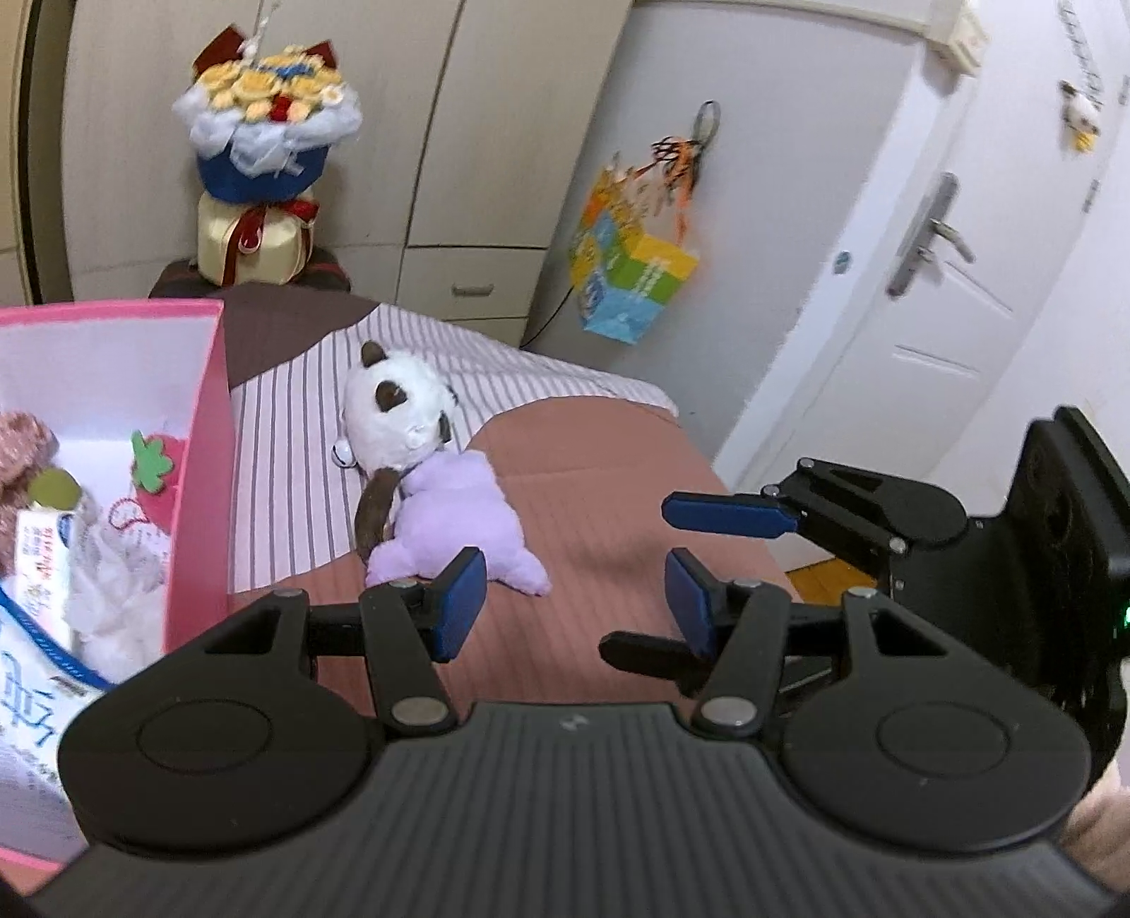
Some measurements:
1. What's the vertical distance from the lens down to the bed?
About 26.3 cm.
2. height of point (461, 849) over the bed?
About 21.0 cm.
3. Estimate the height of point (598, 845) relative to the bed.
About 21.3 cm.
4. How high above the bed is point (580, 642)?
About 0.0 cm.
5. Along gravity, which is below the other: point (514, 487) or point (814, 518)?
Point (514, 487).
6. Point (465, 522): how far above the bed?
About 3.3 cm.
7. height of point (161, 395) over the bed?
About 4.5 cm.
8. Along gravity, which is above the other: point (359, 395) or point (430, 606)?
Point (430, 606).
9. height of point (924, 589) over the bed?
About 17.1 cm.
